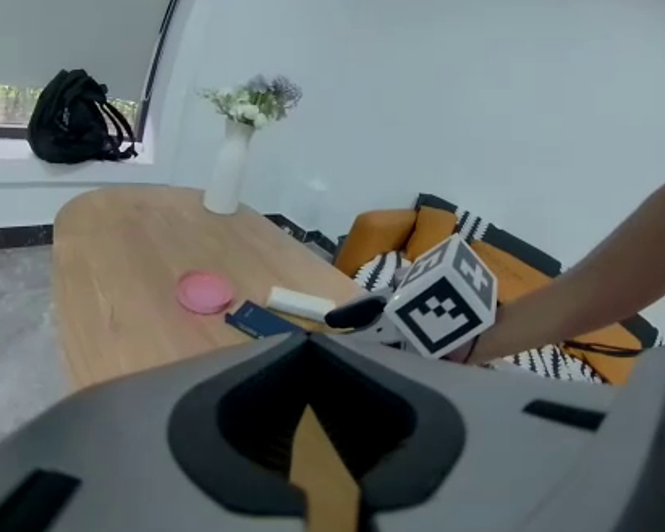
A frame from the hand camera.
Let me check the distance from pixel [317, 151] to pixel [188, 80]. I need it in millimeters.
Around 935 mm.

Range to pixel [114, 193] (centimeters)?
Around 41.6 cm.

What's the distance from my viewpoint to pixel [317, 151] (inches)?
Around 59.0 in.

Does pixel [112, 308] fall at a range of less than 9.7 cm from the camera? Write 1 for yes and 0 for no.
0

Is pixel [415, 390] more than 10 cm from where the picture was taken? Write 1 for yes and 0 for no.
0

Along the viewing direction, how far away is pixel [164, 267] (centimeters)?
Around 33.5 cm.

